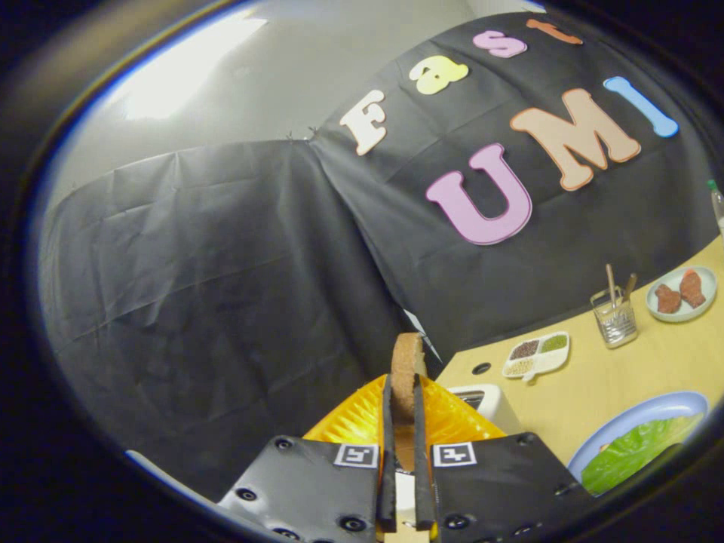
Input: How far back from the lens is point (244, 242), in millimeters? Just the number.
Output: 728
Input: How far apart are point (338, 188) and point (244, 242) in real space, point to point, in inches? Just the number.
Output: 19.3
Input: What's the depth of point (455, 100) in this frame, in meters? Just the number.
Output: 0.625
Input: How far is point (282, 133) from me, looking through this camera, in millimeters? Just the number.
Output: 1165
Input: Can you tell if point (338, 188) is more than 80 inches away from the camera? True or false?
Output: False.
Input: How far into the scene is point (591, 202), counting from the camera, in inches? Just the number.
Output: 17.6
